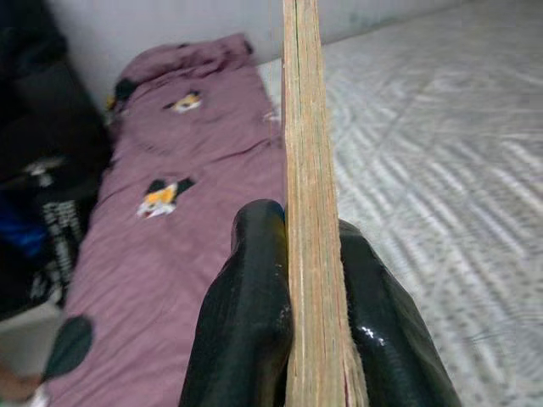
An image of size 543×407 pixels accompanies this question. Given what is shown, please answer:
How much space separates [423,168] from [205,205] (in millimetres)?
396

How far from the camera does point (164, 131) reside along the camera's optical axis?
0.901 m

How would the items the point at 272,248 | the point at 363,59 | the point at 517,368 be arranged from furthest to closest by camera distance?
the point at 363,59 → the point at 517,368 → the point at 272,248

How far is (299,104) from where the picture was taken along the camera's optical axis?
0.088 meters

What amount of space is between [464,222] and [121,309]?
512 millimetres

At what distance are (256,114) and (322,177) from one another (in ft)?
2.668

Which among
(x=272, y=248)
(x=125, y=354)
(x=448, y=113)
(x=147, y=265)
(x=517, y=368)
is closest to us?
(x=272, y=248)

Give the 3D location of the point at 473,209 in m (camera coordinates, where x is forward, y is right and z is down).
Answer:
(0.513, 0.298, 0.011)

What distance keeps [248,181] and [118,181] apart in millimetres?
323

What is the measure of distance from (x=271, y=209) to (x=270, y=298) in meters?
0.029

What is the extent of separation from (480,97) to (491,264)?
0.467 metres

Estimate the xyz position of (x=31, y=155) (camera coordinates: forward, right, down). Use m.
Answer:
(0.926, -0.648, -0.126)

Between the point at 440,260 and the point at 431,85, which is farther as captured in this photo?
the point at 431,85

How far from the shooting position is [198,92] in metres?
1.037

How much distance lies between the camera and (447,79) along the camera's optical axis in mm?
837

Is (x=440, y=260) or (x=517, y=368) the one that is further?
(x=440, y=260)

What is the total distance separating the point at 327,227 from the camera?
0.070m

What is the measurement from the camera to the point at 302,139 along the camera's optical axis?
82 mm

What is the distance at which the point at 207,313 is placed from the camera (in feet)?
0.215

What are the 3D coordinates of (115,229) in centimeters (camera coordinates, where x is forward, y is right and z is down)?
(64.8, -29.5, 5.0)

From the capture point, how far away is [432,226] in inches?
19.97

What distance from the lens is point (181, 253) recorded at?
55.3 cm

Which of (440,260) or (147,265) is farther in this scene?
(147,265)
